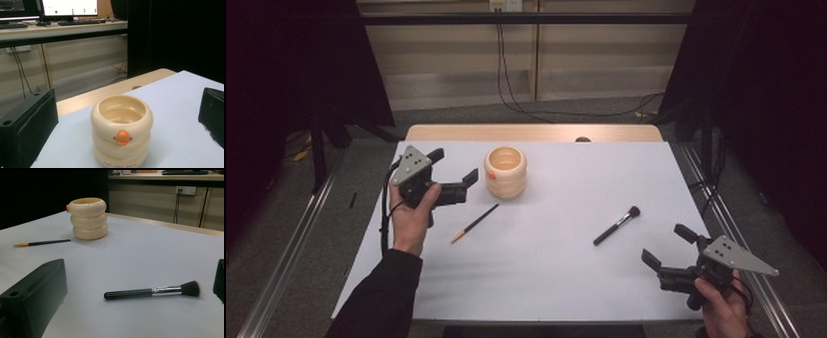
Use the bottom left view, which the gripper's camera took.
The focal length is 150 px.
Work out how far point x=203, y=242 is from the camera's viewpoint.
36.5 centimeters
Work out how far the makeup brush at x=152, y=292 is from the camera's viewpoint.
23.0 centimeters
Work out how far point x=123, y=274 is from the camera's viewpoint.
28.8 centimeters
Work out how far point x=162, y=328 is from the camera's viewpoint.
18.7 centimeters
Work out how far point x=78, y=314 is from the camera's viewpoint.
22.2 centimeters
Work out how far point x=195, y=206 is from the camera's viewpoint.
133.5 centimeters
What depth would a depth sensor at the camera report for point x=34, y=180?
99.4 centimeters
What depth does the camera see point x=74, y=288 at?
27.0 centimeters
